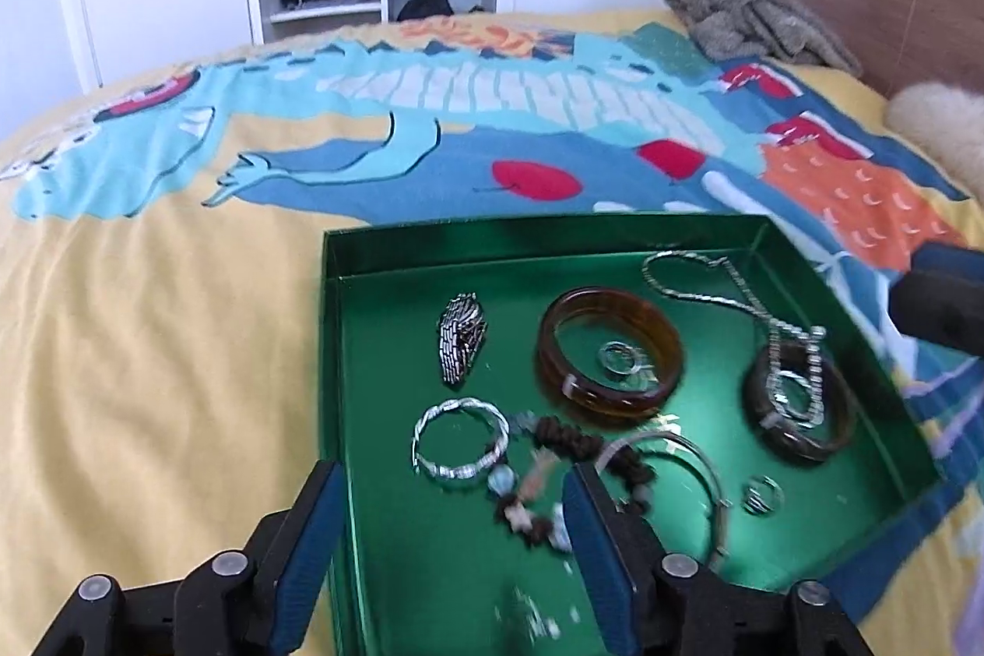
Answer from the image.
### For this photo, is the shiny green metal tray near <366, 594> or the yellow dinosaur-print bedspread near <54, 360> closer to the camera?
The shiny green metal tray

### how long the beaded silver brooch near <463, 336> in real life
Use m.
Approx. 0.046 m

